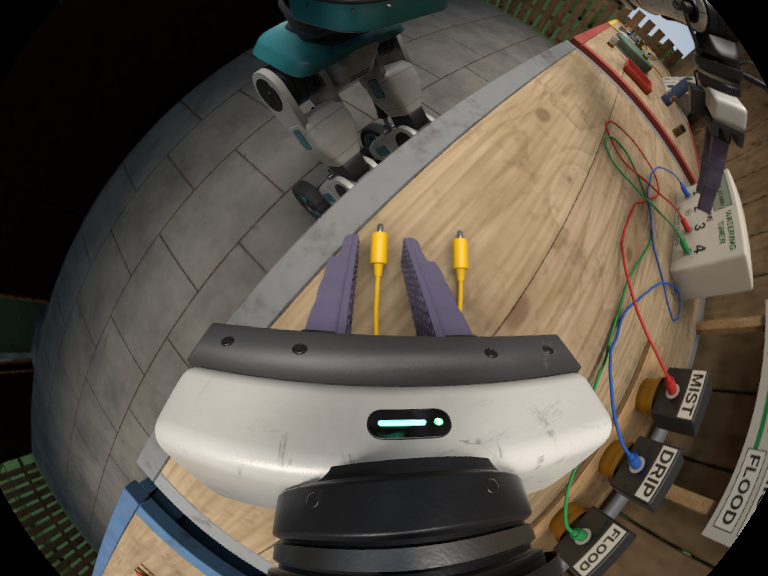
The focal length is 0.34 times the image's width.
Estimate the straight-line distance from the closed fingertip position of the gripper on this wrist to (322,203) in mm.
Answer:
756

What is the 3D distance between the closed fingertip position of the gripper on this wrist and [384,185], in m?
0.068

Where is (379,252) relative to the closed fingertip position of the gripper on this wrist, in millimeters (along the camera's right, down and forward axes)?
(-1, 2, 0)

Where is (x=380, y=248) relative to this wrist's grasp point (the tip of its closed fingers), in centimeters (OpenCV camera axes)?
(0.0, -0.1, 0.0)

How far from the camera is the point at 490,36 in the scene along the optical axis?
4.563 feet

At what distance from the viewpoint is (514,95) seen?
10.41 inches

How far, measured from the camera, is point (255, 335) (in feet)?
0.243

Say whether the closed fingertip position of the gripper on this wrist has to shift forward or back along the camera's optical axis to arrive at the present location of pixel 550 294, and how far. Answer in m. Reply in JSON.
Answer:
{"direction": "forward", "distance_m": 0.023}

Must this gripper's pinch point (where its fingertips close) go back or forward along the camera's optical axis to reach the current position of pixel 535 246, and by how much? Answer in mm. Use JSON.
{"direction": "forward", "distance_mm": 28}

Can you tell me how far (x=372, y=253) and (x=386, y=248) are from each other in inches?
0.48

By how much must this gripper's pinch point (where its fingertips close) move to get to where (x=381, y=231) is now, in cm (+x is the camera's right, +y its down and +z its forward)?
(0.1, -1.7, 0.7)

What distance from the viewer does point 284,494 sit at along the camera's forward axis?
0.039 meters

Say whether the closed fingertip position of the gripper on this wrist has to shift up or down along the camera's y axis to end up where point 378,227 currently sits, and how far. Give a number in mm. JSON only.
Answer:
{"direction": "up", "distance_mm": 20}

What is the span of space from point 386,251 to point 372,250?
0.011 metres

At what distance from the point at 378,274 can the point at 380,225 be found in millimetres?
42

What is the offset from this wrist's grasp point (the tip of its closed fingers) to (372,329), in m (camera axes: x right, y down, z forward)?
(-0.007, 0.064, 0.006)

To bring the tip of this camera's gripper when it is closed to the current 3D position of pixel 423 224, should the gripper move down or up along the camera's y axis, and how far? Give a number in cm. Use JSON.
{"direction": "up", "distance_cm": 2.6}

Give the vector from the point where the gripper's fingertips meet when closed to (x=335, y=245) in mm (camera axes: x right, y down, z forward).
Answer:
(-38, -6, 12)

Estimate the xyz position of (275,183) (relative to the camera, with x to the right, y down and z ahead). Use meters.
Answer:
(-0.500, -0.482, 1.066)

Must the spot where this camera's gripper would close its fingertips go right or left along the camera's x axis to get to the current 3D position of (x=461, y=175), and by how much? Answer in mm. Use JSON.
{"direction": "right", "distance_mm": 80}
